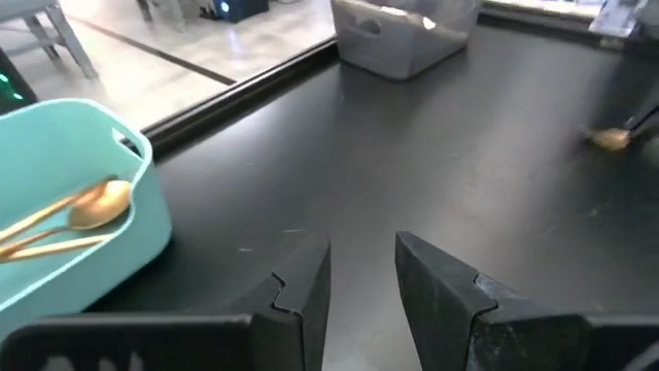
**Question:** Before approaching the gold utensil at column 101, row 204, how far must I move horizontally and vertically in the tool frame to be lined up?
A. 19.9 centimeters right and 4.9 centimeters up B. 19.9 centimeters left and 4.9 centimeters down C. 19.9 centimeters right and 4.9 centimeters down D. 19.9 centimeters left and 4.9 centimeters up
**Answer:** B

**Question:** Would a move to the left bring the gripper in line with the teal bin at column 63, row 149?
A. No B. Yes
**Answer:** B

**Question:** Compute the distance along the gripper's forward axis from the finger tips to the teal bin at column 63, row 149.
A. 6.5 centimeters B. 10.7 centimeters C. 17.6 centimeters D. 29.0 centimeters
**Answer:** C

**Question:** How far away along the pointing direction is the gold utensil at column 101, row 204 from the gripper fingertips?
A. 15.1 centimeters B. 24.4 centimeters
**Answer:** A

